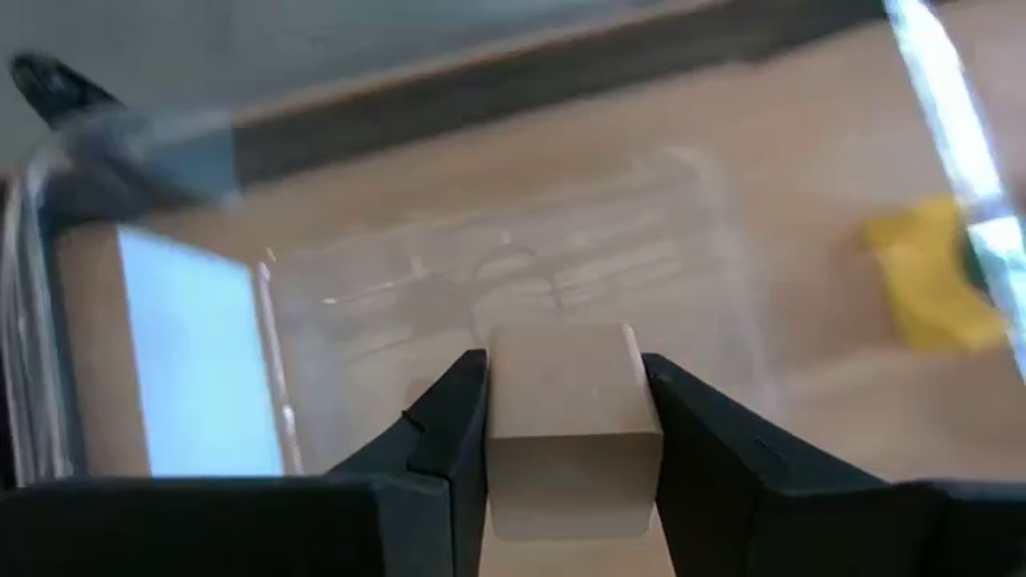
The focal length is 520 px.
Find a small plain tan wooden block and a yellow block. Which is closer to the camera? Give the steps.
Small plain tan wooden block: at (574, 431), depth ≈ 8.3 cm
Yellow block: at (946, 314), depth ≈ 22.2 cm
Depths: 8.3 < 22.2
Closer to the camera: small plain tan wooden block
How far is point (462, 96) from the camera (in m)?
0.220
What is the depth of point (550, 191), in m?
0.227
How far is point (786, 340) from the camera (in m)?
0.224
